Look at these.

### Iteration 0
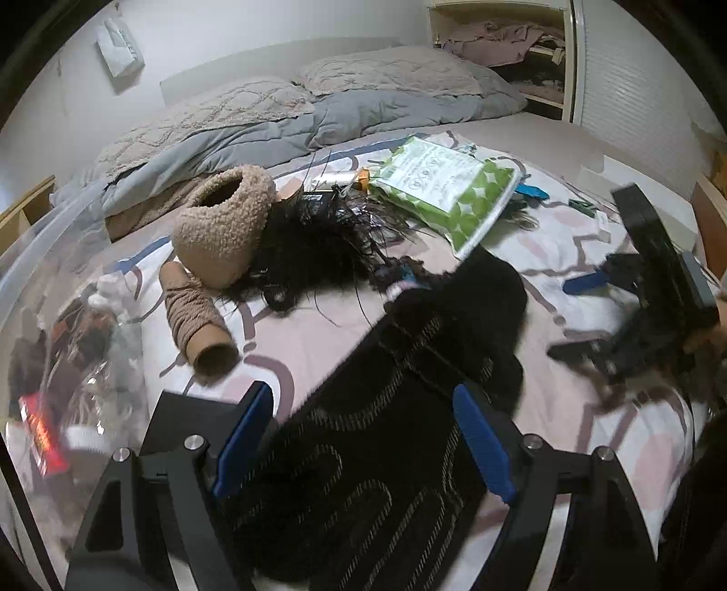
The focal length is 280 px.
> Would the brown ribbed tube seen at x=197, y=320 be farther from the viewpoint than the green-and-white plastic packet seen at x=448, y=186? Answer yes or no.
No
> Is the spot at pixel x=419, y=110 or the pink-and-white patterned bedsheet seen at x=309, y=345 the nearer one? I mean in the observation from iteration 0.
The pink-and-white patterned bedsheet seen at x=309, y=345

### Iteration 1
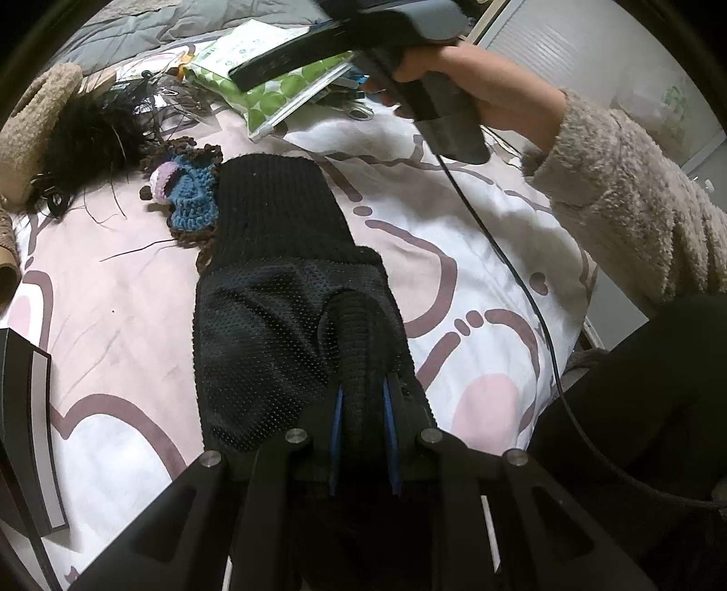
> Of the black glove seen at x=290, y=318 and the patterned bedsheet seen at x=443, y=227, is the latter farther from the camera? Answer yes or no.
Yes

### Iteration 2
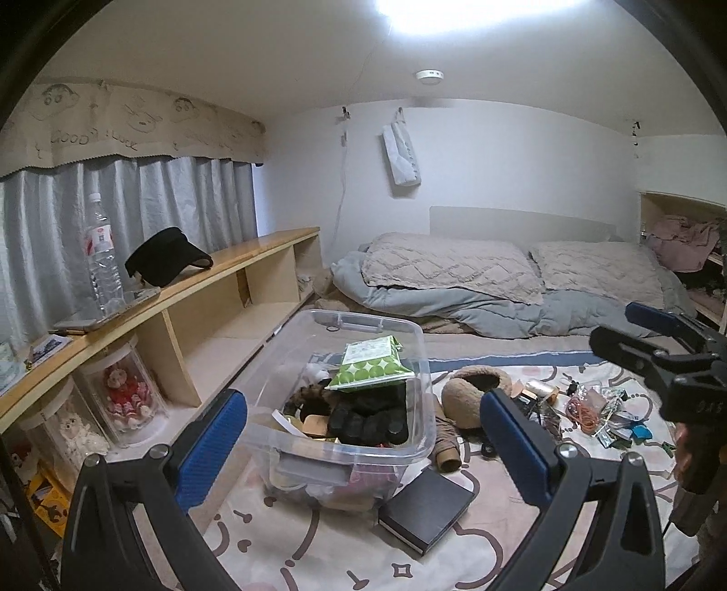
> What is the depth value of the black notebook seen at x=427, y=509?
About 32.0 cm
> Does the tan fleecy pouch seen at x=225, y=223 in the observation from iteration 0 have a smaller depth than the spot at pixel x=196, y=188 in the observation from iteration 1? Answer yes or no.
No
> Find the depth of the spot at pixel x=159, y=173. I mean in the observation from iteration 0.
About 48.7 cm
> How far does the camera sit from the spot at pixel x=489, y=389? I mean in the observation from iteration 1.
About 16.5 cm
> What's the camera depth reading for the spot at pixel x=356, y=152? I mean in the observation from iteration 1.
About 23.6 cm
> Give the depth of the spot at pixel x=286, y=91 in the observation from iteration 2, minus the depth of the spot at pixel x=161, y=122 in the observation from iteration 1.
70.0 cm
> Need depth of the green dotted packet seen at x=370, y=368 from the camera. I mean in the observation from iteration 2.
About 47.1 cm
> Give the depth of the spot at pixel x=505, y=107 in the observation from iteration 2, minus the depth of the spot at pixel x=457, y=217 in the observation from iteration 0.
68.8 cm
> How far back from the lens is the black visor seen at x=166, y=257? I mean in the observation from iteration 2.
About 50.4 cm
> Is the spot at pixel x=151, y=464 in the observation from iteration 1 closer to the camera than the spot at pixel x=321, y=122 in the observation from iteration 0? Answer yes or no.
Yes
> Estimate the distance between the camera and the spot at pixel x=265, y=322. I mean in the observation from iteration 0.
About 26.4 cm
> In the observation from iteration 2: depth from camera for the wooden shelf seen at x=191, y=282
About 54.5 cm
